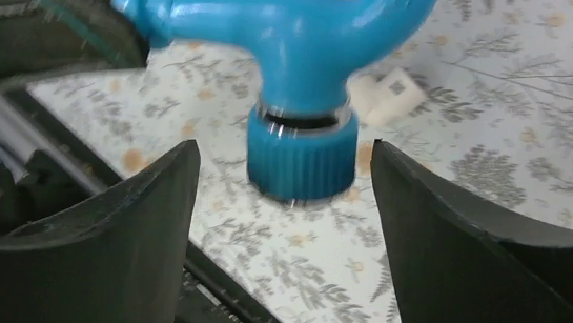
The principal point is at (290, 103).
Suppose the fingertips of the gripper sit at the origin. Along the camera axes, x right, y forward, z up, where is the blue faucet, in cm? (0.7, -3.7, 3.6)
